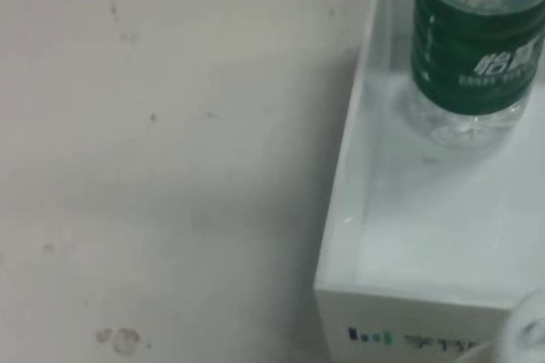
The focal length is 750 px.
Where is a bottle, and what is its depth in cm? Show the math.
Position in the image: (478, 37)
Opposite edges: (411, 60), (537, 66)
Size in pixels = sqrt((537 - 411)^2 + (66 - 60)^2) = 126 px
Physical size: about 5.5 cm
Distance from the camera = focal length * physical size / size in pixels = 750 * 5.5 / 126 = 32.7 cm
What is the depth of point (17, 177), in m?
0.374
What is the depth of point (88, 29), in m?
0.413
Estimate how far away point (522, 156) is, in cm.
36.9
